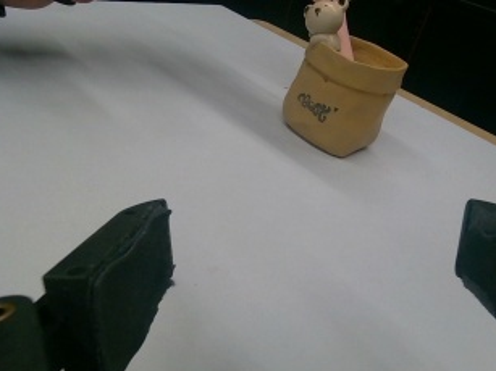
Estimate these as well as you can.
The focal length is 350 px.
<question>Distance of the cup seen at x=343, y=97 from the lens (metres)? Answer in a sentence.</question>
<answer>The cup seen at x=343, y=97 has a depth from the camera of 0.259 metres.</answer>
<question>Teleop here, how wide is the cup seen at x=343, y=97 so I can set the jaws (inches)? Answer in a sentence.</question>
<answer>Edge to edge, the cup seen at x=343, y=97 spans 2.9 inches.</answer>
